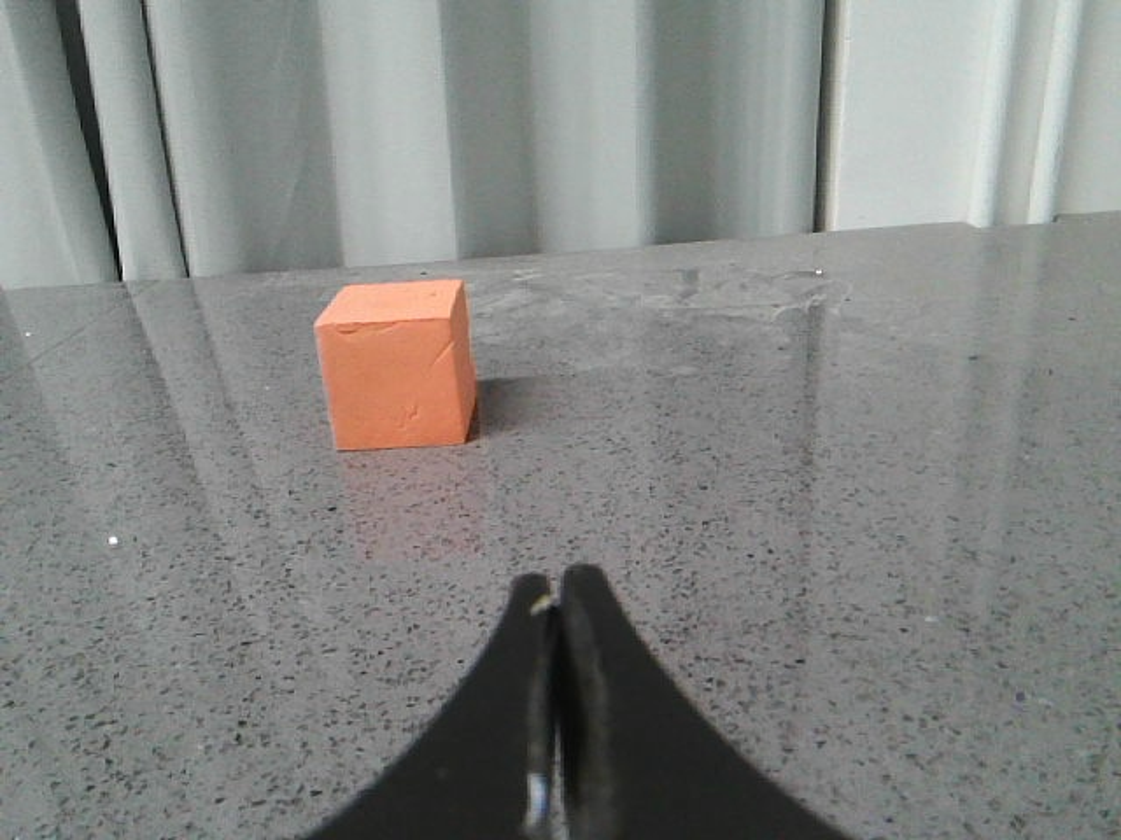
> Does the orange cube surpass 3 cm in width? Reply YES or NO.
YES.
